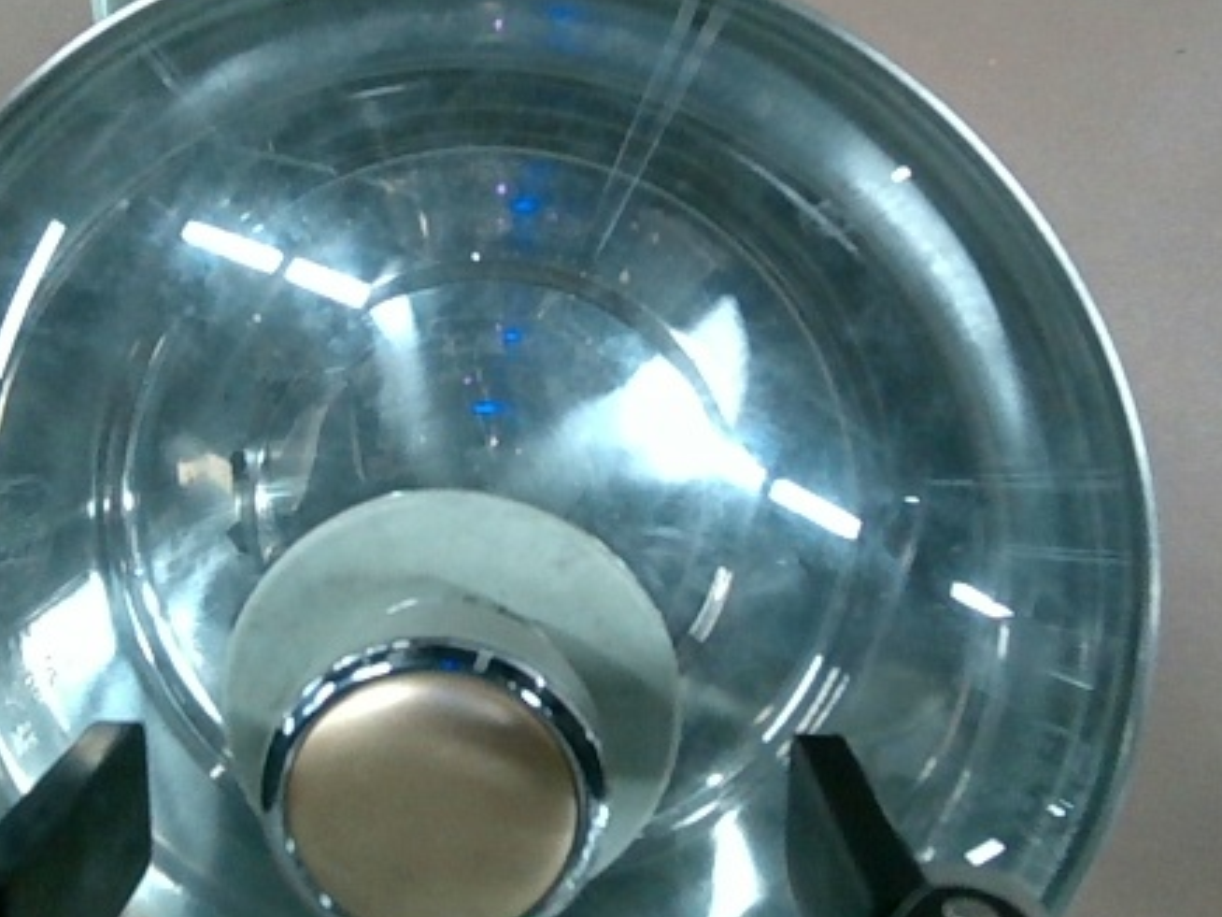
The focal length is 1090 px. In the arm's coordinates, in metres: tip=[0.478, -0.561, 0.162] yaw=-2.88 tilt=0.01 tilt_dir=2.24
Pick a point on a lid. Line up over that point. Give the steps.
Lid: pixel (469, 360)
Where the gripper would land: (470, 790)
Offset right in the picture: about -0.002 m
Offset up in the picture: about 0.062 m
Picture right, in the arm's axes = (cos(yaw), sin(yaw)) = (cos(-2.88), sin(-2.88)) = (-0.966, -0.259)
Picture up, in the arm's axes = (-sin(yaw), cos(yaw)) = (0.259, -0.966)
Move = offset right * picture right + offset up * picture up = -0.002 * (-0.966, -0.259) + 0.062 * (0.259, -0.966) = (0.018, -0.059) m
Goal = tip + move = (0.478, -0.561) + (0.018, -0.059) = (0.496, -0.620) m
Length of the move = sqrt(0.018^2 + (-0.059)^2) = 0.062 m
Already lined up (within 0.02 m)? 0.062 >= 0.02, so no
